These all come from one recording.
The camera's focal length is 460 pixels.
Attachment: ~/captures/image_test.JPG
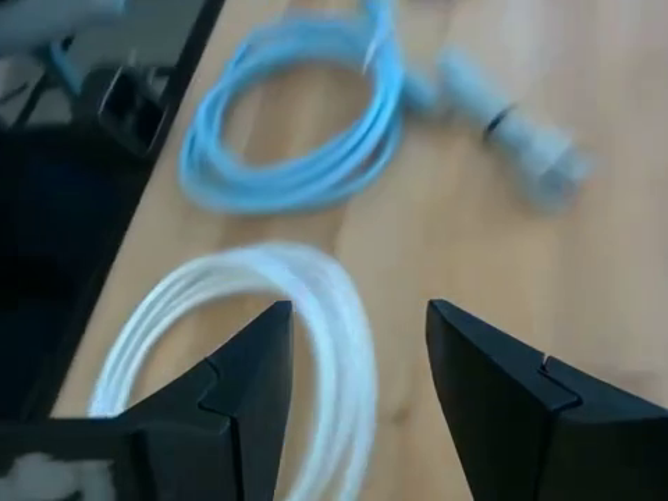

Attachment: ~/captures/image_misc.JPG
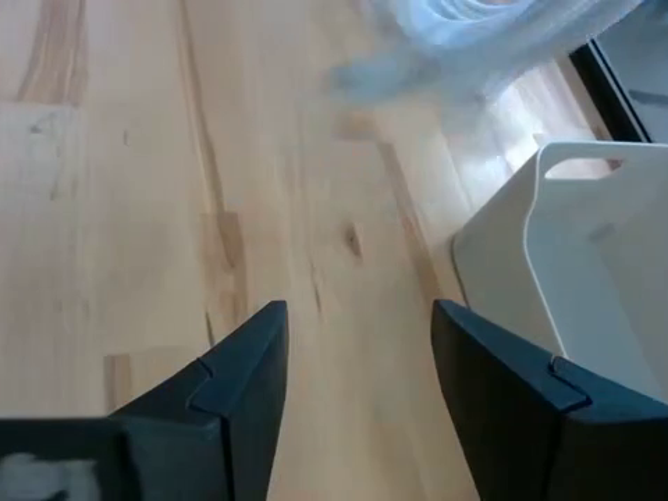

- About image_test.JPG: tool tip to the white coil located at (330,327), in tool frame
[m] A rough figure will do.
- Left: 0.01 m, then down: 0.05 m, then forward: 0.08 m
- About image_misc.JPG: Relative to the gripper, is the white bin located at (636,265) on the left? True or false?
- False
